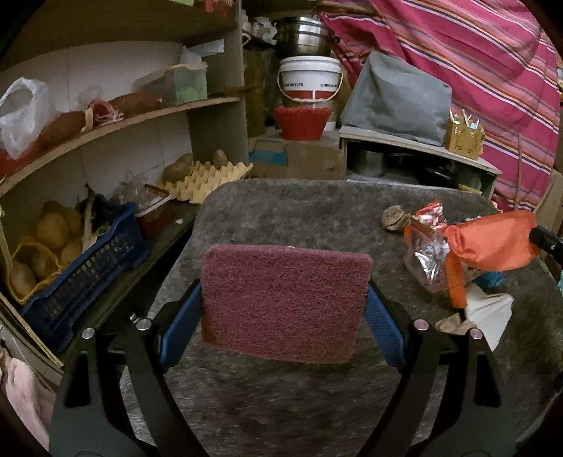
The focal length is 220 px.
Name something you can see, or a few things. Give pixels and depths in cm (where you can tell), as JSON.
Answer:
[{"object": "white paper", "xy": [488, 313]}, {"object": "grey carpeted table", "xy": [281, 211], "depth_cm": 37.8}]

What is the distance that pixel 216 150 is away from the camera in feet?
2.401

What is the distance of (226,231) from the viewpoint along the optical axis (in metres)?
0.340

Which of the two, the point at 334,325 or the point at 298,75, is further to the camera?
the point at 298,75

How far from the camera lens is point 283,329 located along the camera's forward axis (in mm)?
97

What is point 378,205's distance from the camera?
388 mm

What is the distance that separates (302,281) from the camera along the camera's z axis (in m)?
0.096

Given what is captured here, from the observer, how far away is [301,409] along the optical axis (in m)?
0.130

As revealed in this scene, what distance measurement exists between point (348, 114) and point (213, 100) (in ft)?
2.131

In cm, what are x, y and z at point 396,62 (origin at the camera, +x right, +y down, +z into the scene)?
(48.8, -69.0, 63.4)

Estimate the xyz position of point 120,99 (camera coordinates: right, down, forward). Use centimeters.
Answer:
(-37.1, -28.7, 33.3)

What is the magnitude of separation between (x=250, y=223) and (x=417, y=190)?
391mm

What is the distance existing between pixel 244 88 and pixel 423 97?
2.294 ft

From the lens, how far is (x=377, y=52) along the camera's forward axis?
66.0 centimetres

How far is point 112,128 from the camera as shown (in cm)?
26.7

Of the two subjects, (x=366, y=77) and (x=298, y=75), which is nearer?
(x=366, y=77)

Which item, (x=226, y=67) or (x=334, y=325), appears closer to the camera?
(x=334, y=325)

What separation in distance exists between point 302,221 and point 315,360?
27.2cm
